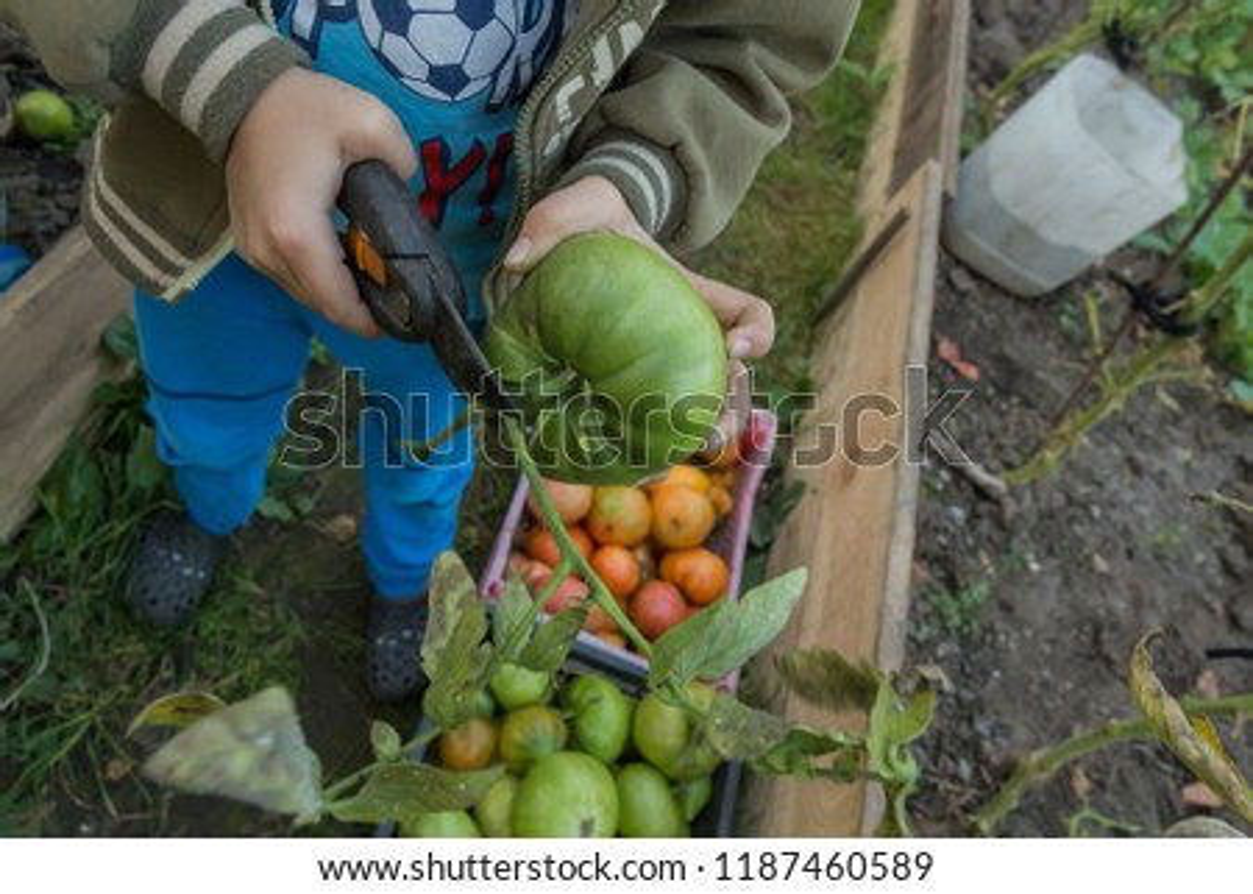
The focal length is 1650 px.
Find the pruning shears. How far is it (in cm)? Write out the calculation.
Location: (413, 279)
Endpoints: (349, 168), (488, 408)
Size in pixels = sqrt((488 - 349)^2 + (408 - 168)^2) = 277 px
Real size ≈ 14.3 cm
Depth = focal length * real size / size in pixels = 1650 * 14.3 / 277 = 85.2 cm
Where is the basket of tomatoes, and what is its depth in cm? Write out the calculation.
Location: (580, 761)
Endpoints: (413, 758), (739, 767)
Size in pixels = sqrt((739 - 413)^2 + (767 - 758)^2) = 326 px
Real size ≈ 24.5 cm
Depth = focal length * real size / size in pixels = 1650 * 24.5 / 326 = 124.0 cm
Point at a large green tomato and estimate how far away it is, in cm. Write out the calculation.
Location: (611, 360)
Endpoints: (566, 240), (652, 472)
Size in pixels = sqrt((652 - 566)^2 + (472 - 240)^2) = 247 px
Real size ≈ 13.0 cm
Depth = focal length * real size / size in pixels = 1650 * 13.0 / 247 = 86.8 cm
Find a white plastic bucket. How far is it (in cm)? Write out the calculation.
Location: (1067, 179)
Endpoints: (967, 263), (1159, 101)
Size in pixels = sqrt((1159 - 967)^2 + (263 - 101)^2) = 251 px
Real size ≈ 26.0 cm
Depth = focal length * real size / size in pixels = 1650 * 26.0 / 251 = 170.9 cm
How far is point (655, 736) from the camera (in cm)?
124.5
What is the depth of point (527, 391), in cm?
89.1
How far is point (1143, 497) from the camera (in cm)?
161.3
